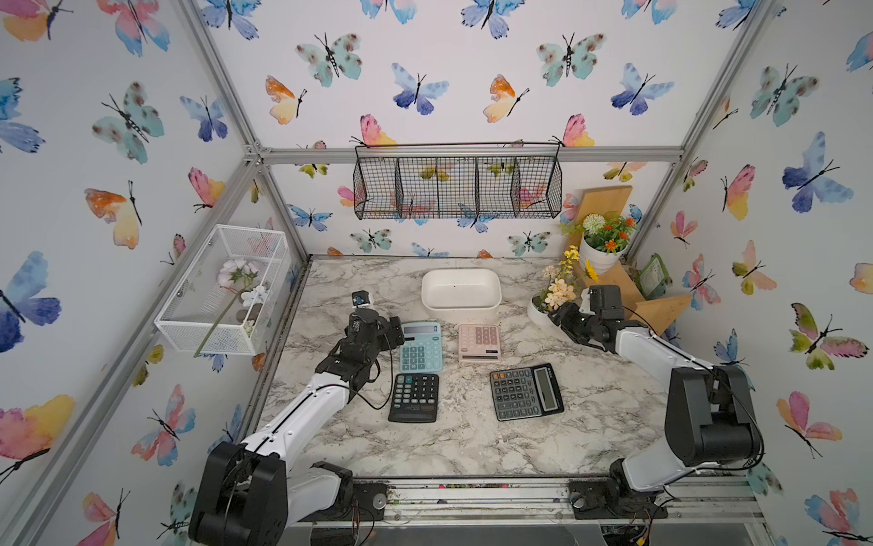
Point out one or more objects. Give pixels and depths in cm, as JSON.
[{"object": "black calculator dark keys", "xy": [413, 397], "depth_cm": 88.2}]
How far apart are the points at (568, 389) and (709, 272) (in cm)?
47.5
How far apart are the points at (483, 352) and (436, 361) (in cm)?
13.3
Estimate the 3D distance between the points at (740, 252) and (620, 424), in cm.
49.4
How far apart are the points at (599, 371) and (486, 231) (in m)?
0.565
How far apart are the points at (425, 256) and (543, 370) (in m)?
0.589
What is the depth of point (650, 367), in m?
0.576
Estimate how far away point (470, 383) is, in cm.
93.3
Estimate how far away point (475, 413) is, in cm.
88.1
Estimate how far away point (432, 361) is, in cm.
95.8
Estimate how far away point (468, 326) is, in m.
1.048
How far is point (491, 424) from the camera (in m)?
0.867
